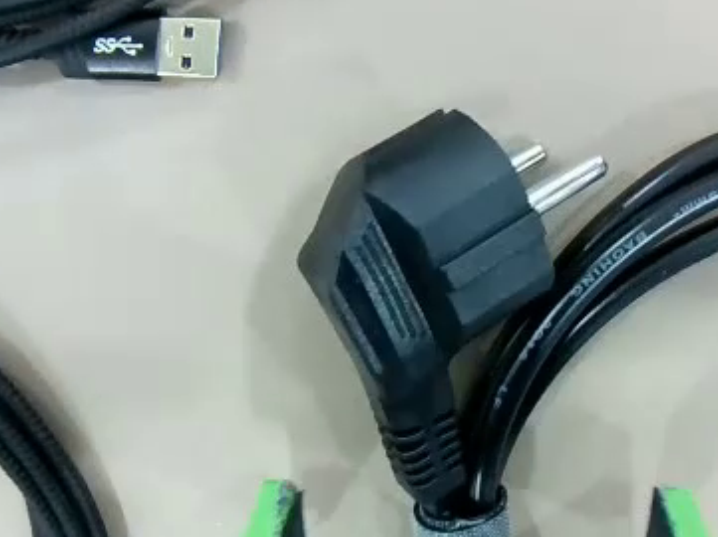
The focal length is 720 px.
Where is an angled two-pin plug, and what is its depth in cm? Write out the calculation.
Location: (408, 269)
Endpoints: (349, 351), (549, 258)
Span in pixels = sqrt((549 - 349)^2 + (351 - 258)^2) = 221 px
Actual span: about 3.7 cm
Distance = focal length * actual span / span in pixels = 720 * 3.7 / 221 = 12.1 cm
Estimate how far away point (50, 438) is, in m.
0.147
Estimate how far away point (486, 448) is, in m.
0.139
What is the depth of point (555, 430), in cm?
15.3
